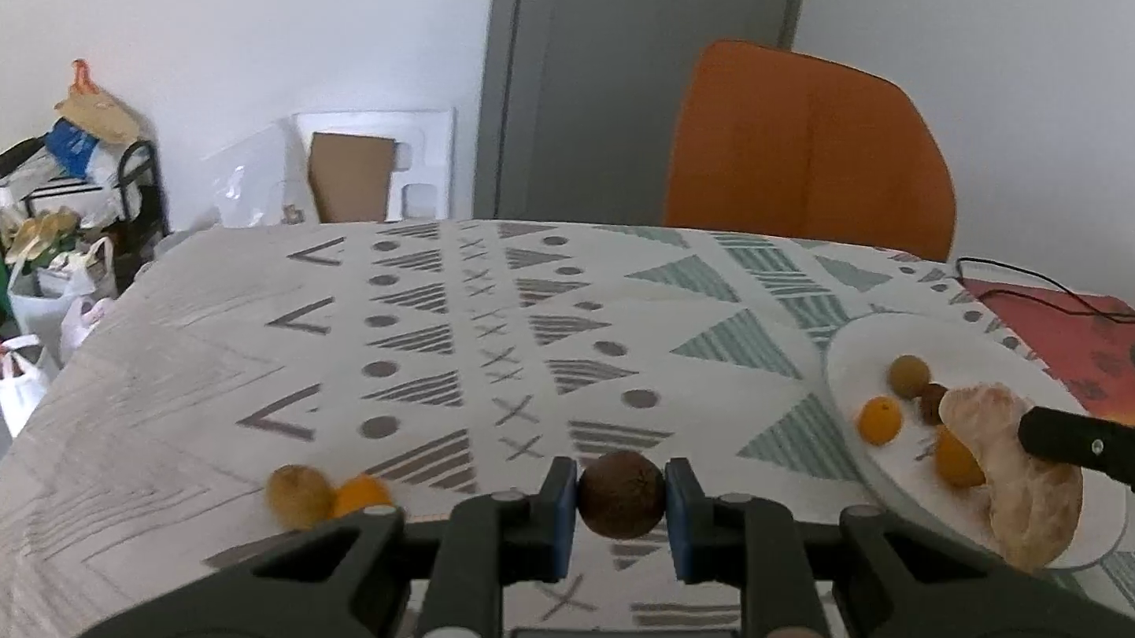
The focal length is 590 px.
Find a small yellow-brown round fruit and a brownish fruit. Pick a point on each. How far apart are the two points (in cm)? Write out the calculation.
Small yellow-brown round fruit: pixel (881, 413), depth ≈ 28.8 cm
Brownish fruit: pixel (619, 488), depth ≈ 13.3 cm
Difference in the image plane ≈ 13.7 cm
Depth difference = 28.8 - 13.3 = 15.5 cm
Total distance = √(difference in the image plane² + depth difference²) = √(13.7² + 15.5²) = 20.7 cm
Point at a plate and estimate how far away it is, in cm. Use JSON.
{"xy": [959, 356], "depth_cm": 34.9}
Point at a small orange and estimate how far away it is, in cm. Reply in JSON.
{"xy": [360, 491], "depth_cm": 20.4}
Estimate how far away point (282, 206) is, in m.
1.279
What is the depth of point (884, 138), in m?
0.775
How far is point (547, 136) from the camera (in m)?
1.592
